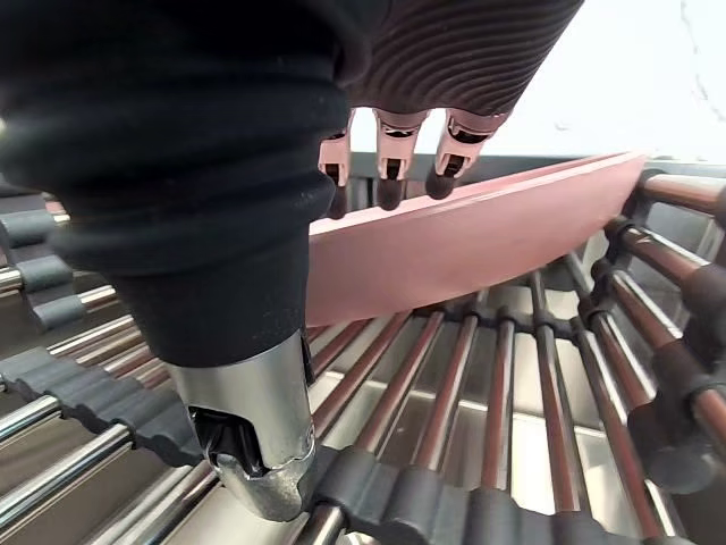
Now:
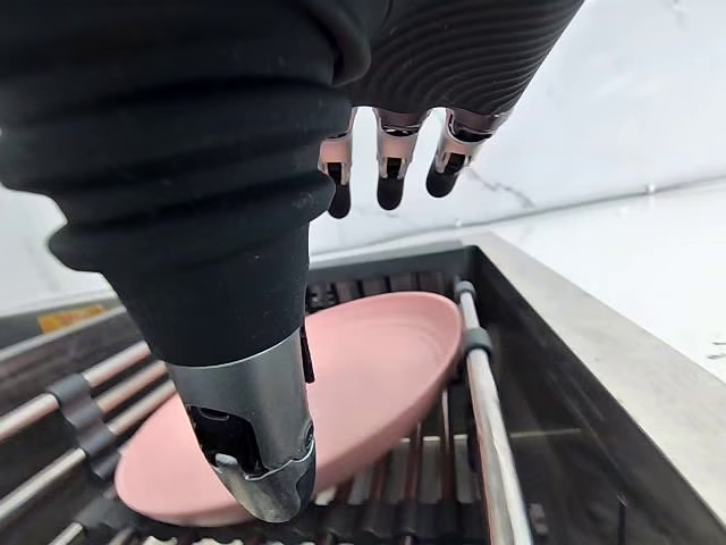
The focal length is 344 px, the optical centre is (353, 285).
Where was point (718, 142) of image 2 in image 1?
out of view
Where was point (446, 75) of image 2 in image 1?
on the gripper
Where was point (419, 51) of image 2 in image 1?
on the gripper
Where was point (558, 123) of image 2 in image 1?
out of view
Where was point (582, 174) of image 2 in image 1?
out of view
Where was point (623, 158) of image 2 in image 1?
out of view
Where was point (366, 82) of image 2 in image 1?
on the gripper
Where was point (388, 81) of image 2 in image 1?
on the gripper
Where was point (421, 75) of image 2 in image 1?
on the gripper
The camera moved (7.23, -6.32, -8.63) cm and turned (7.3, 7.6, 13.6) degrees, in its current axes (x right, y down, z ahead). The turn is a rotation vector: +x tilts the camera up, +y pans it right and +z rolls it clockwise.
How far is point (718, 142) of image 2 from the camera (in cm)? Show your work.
Match in image 1: out of view, so can't triangulate
Depth by eye: about 37.9 cm
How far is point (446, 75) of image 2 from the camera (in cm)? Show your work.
Match in image 1: it moves with the camera, so can't triangulate
Depth by eye: about 8.3 cm
